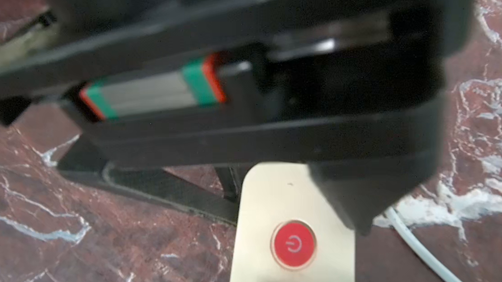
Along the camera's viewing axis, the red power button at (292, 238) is 11.4 centimeters out.
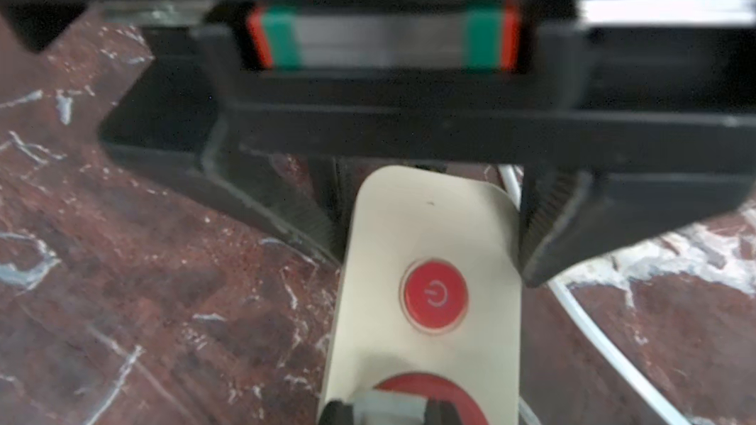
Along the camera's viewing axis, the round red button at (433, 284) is 11.9 centimeters out.
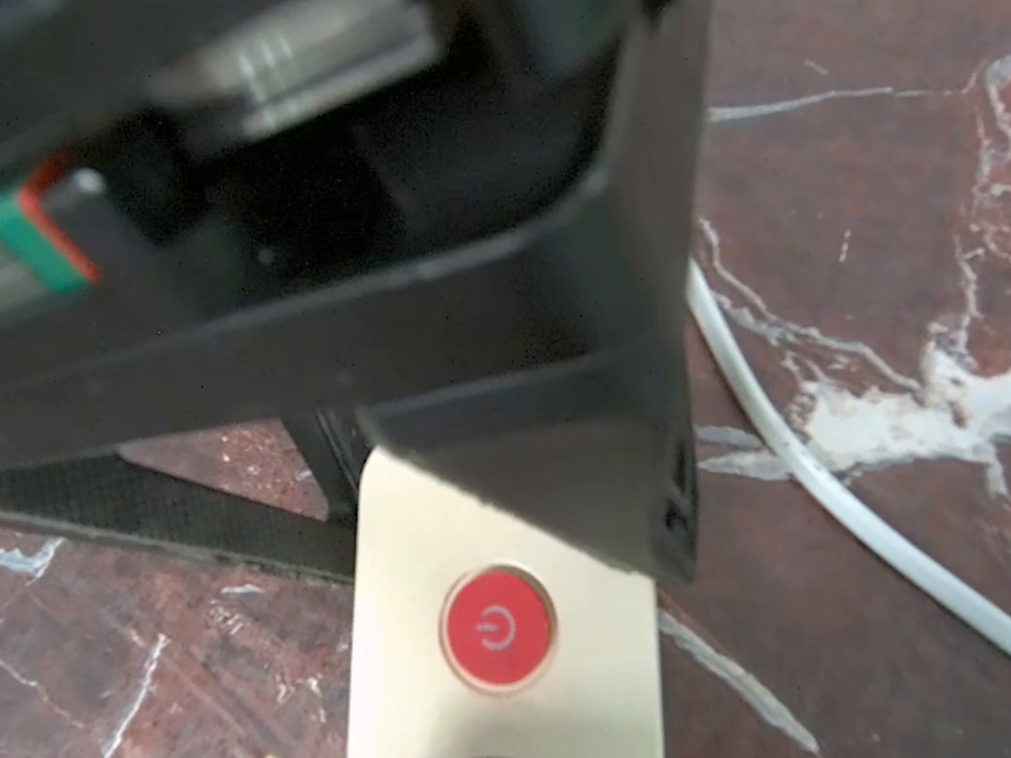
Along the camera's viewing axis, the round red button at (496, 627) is 11.4 centimeters out.
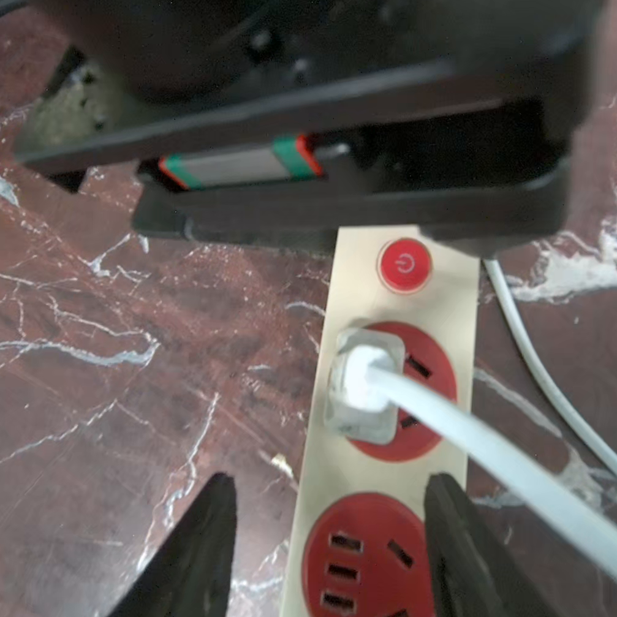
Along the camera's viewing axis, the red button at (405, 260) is 13.1 centimeters out.
